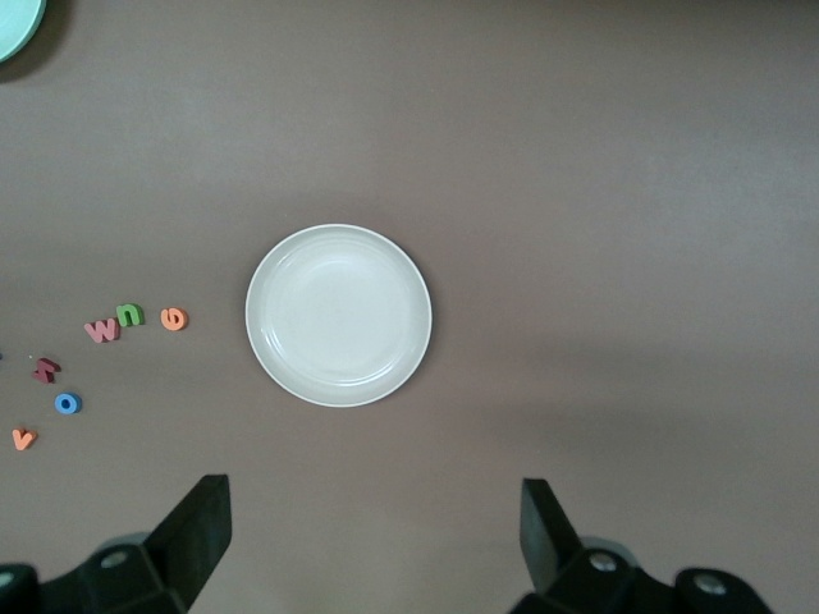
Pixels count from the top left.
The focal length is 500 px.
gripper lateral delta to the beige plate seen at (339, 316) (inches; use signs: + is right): -2.6
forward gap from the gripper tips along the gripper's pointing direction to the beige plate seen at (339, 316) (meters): 0.388
